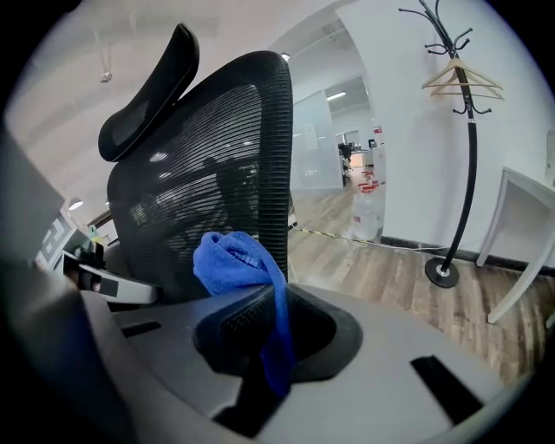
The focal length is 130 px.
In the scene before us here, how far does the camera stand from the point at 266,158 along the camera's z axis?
11.7 centimetres

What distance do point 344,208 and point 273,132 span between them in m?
2.11

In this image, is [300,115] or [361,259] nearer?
[361,259]

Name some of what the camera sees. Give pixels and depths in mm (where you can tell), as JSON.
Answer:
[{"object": "headrest", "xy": [146, 94]}, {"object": "white desk", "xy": [494, 224]}, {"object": "cloth", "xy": [236, 259], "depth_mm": 107}, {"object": "coat rack", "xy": [473, 156]}]

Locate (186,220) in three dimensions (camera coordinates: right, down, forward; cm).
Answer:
(-13.3, 0.0, 16.3)

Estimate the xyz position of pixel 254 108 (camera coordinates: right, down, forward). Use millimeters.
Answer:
(-28, -121, 116)

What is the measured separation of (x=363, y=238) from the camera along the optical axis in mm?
1169

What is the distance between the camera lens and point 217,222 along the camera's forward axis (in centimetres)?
15.4

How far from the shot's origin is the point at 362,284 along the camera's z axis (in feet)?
2.57

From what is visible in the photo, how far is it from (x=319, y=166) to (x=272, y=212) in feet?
11.41

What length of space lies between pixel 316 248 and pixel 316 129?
2923 mm

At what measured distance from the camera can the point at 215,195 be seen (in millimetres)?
149

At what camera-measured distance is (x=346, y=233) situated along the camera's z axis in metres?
1.36

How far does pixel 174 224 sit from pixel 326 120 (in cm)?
348.7

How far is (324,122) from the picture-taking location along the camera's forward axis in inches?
100.19

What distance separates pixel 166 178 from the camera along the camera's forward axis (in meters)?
0.16

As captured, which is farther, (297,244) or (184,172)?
(297,244)

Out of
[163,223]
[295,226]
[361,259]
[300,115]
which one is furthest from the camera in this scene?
[300,115]
